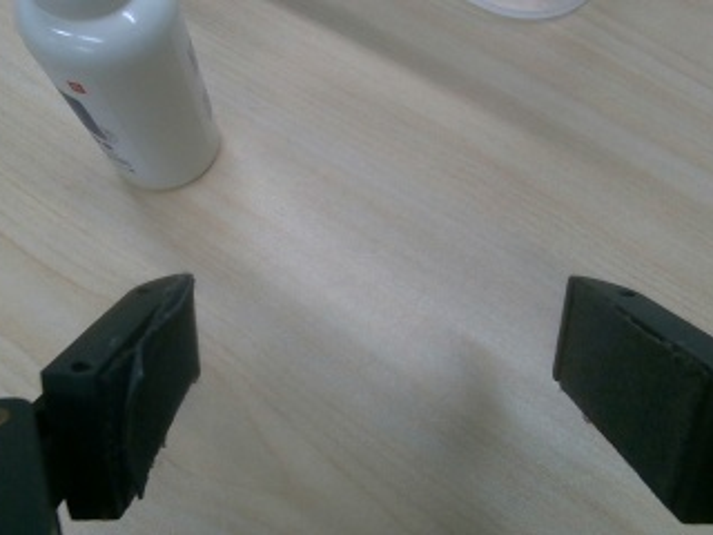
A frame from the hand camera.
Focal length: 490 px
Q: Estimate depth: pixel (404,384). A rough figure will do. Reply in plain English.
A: Relative to the camera, pixel (404,384) sits at a depth of 12 cm.
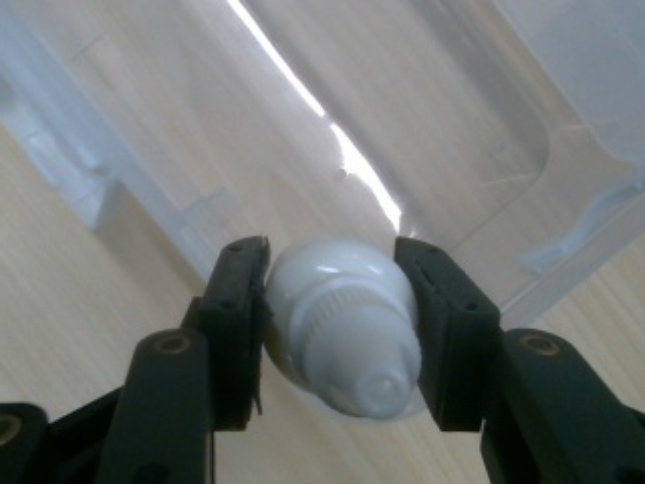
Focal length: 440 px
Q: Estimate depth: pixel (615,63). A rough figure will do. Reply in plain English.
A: Relative to the camera, pixel (615,63) sits at a depth of 26 cm.
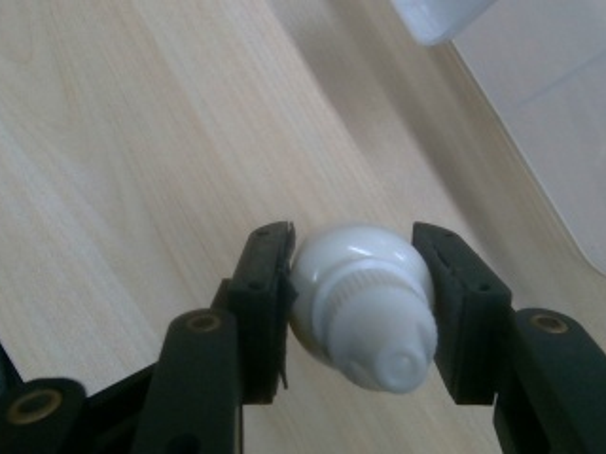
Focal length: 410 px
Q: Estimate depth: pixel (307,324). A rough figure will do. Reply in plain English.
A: Relative to the camera, pixel (307,324) sits at a depth of 8 cm.
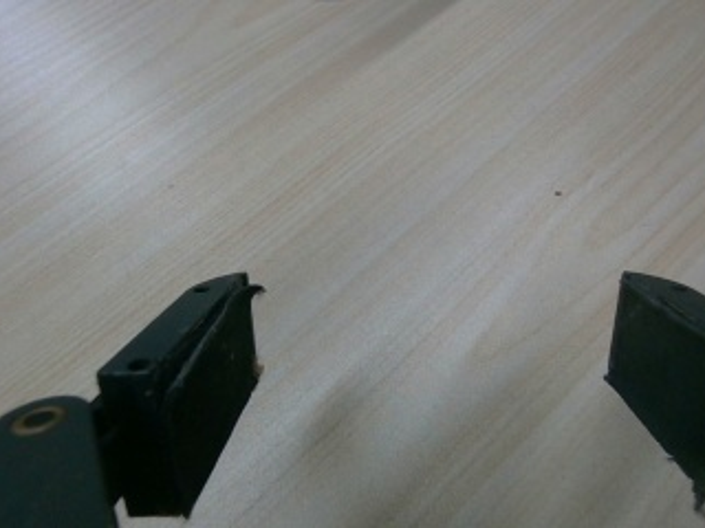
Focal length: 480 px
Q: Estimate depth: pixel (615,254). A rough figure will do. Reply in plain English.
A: Relative to the camera, pixel (615,254) sits at a depth of 13 cm.
